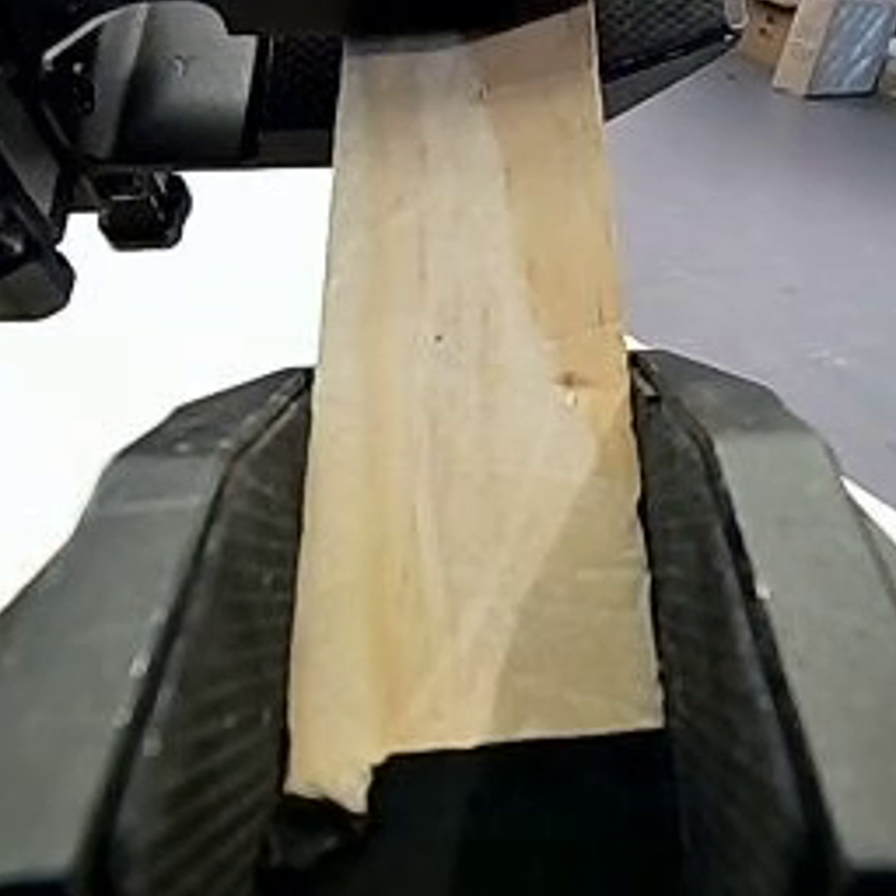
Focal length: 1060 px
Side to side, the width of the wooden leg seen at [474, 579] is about 2.7 centimeters.
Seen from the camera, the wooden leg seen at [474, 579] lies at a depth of 8.4 centimeters.
